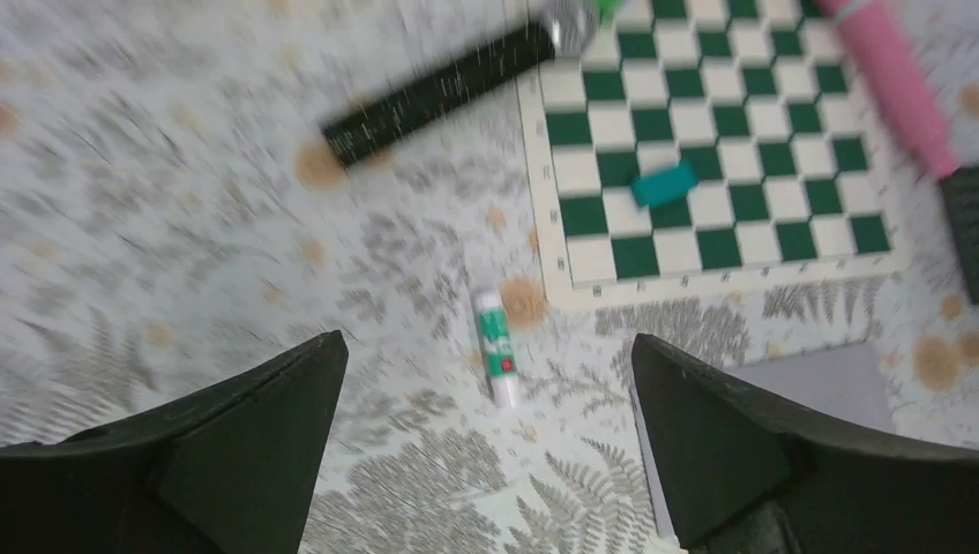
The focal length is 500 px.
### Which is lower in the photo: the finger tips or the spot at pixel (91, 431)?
the spot at pixel (91, 431)

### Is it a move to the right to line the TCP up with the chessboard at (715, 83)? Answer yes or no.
yes

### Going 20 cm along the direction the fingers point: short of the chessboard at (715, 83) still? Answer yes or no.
yes

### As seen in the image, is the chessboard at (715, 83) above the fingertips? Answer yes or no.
yes

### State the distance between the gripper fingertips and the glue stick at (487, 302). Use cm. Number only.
21.1

